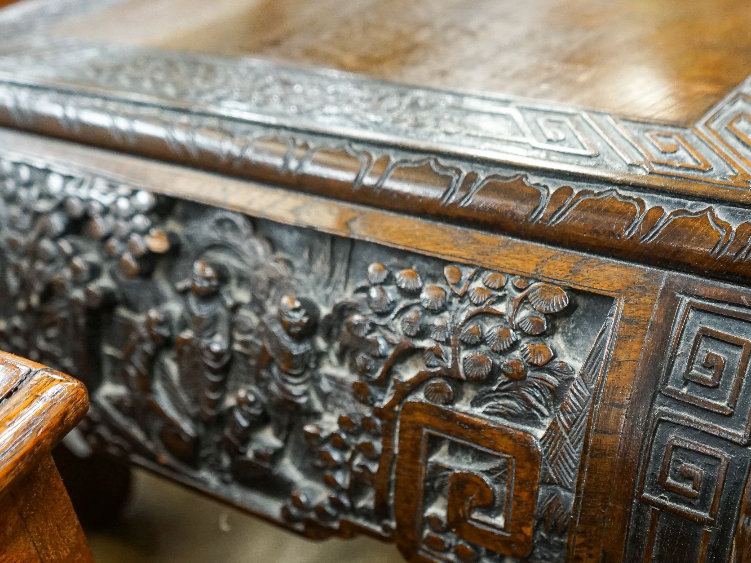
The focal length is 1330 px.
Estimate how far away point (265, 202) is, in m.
0.73
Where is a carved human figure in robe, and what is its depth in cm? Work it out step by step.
Position in the image: (202, 343)
Edges: (201, 431), (204, 259)
Apparent span = sqrt((204 - 201)^2 + (431 - 259)^2) = 172 px
True span ≈ 10.0 cm
Depth = focal length * true span / apparent span = 1330 * 10.0 / 172 = 77.3 cm
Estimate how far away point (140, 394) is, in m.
0.80
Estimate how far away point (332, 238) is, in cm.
72.0
